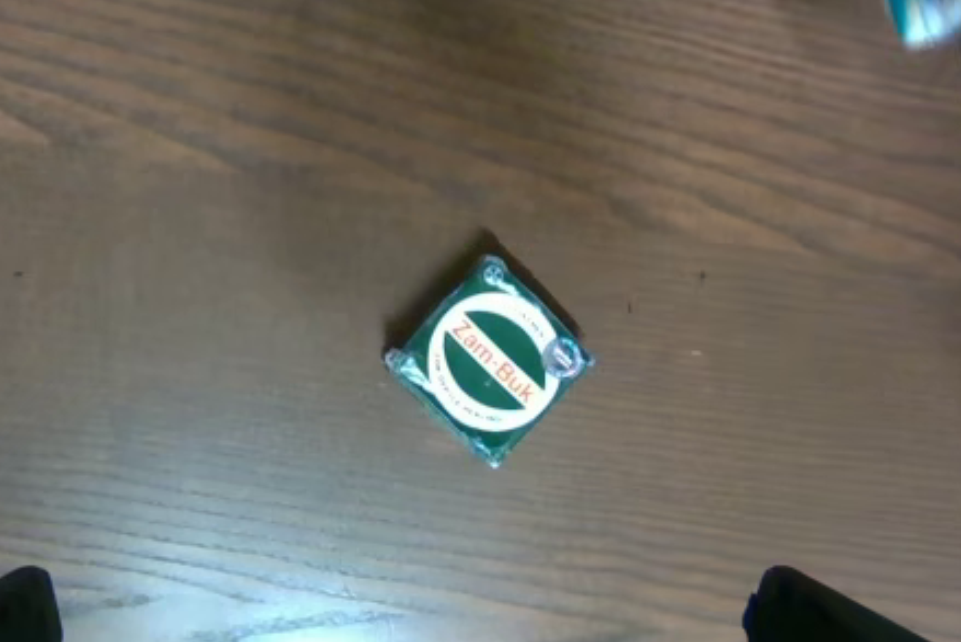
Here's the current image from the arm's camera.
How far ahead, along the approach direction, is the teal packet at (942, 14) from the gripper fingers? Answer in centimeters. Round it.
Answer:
approximately 20 cm
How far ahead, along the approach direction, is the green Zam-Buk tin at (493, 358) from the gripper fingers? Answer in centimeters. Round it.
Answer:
approximately 19 cm
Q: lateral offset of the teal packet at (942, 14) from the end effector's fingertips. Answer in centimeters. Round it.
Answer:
right: 19 cm
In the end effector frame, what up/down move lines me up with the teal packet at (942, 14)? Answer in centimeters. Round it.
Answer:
up: 7 cm
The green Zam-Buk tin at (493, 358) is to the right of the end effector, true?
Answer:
yes
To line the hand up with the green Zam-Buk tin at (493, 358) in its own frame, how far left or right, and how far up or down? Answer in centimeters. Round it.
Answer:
right: 4 cm, down: 6 cm
